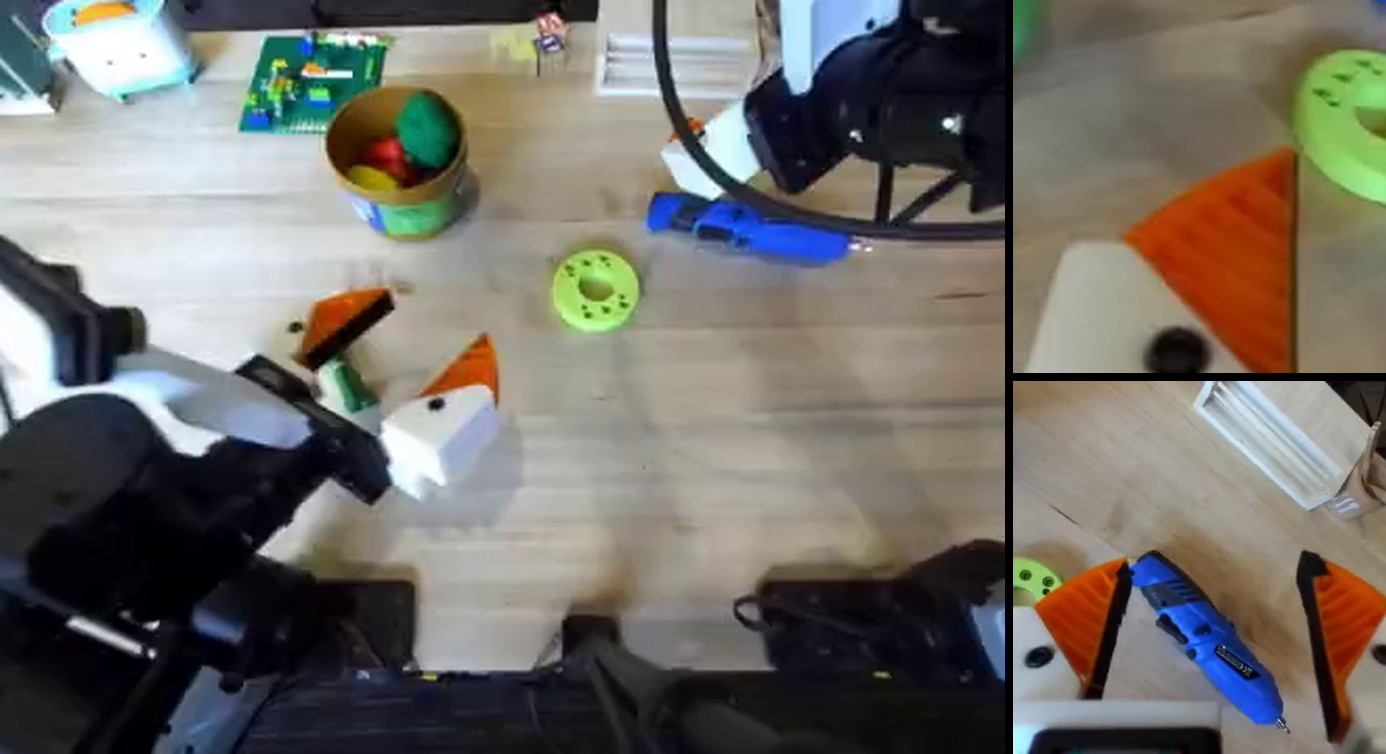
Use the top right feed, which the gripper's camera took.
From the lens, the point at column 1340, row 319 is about 37.5 cm away.
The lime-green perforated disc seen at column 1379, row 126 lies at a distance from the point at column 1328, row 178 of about 5.0 cm.
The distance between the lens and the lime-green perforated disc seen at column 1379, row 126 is 44.7 cm.
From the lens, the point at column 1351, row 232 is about 40.4 cm away.
